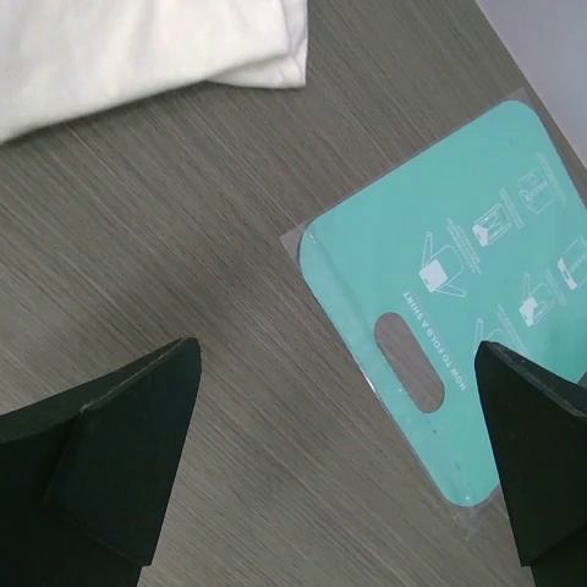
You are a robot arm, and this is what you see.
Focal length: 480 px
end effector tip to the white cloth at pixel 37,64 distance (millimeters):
211
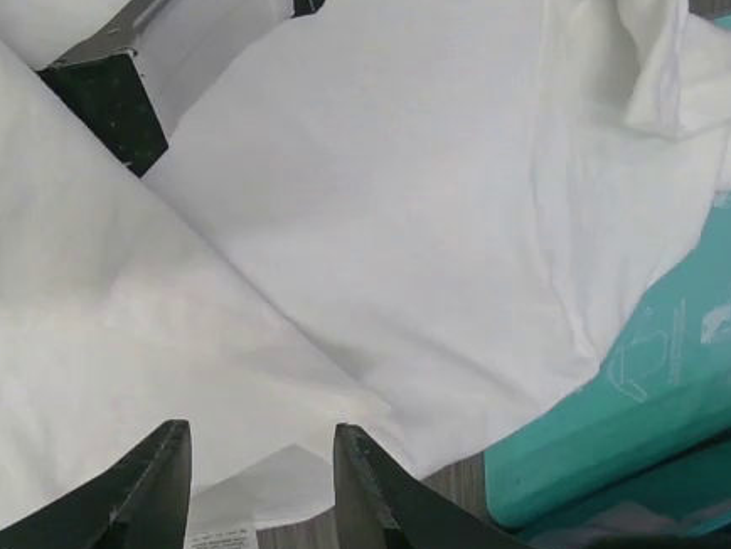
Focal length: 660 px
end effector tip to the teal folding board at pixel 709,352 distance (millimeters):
362
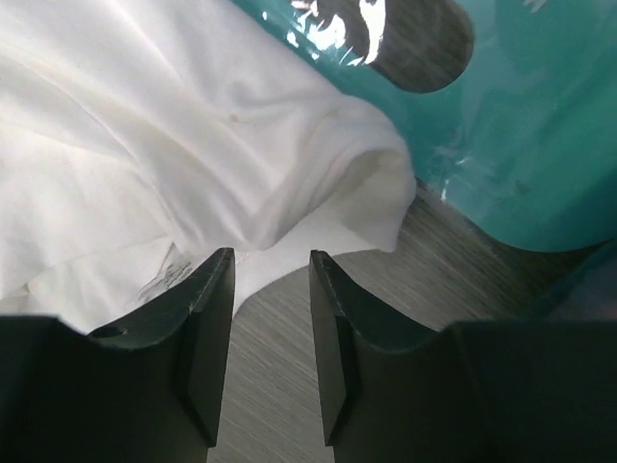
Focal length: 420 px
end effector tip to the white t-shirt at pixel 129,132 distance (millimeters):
69
